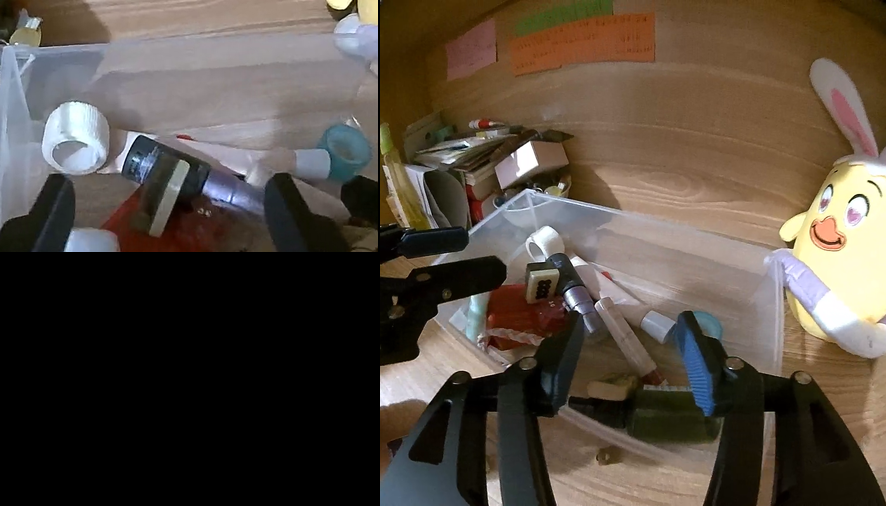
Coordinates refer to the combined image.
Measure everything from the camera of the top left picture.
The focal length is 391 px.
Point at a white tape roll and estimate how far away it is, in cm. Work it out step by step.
Location: (76, 140)
Edge pixels: (43, 138), (110, 138)
Apparent size = 110 - 43 = 67 px
True size ≈ 3.8 cm
Depth = focal length · true size / apparent size = 391 · 3.8 / 67 = 22.2 cm
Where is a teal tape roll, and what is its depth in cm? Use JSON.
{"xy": [346, 150], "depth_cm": 24.3}
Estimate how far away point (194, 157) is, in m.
0.208
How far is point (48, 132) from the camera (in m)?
0.210
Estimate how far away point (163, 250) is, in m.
0.177
